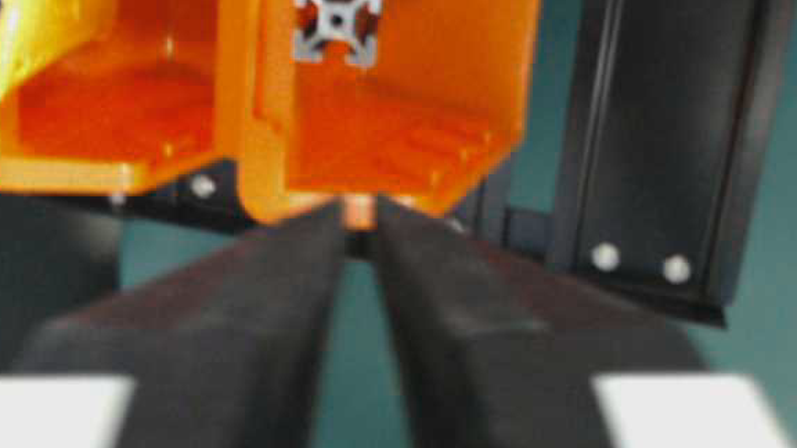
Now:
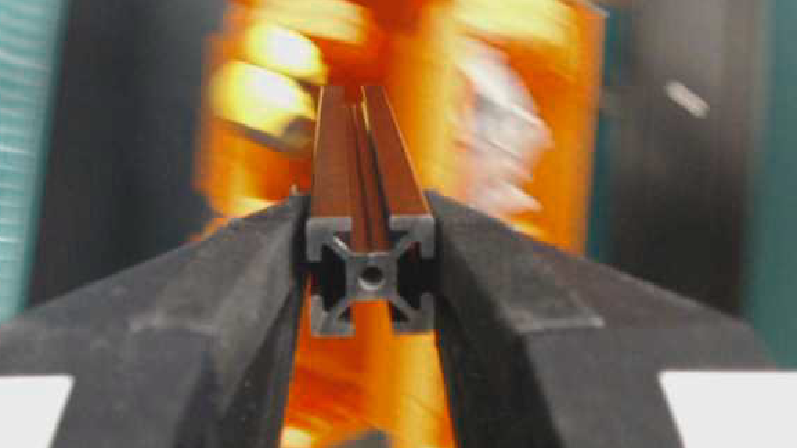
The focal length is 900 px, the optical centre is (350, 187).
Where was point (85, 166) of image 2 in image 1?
out of view
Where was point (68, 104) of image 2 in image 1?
out of view
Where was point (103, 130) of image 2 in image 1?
out of view
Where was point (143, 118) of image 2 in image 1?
out of view
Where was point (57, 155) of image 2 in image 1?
out of view
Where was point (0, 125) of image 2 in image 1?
out of view
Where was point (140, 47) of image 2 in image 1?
out of view
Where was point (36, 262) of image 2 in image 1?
out of view
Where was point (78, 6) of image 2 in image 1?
out of view
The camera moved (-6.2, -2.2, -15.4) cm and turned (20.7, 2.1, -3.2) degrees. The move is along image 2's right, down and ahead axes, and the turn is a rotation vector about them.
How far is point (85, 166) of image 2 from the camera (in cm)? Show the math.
Same point in image 1: out of view, so can't triangulate
Depth ≈ 55.3 cm
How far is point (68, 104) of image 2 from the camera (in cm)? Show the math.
Same point in image 1: out of view, so can't triangulate
Depth ≈ 53.0 cm
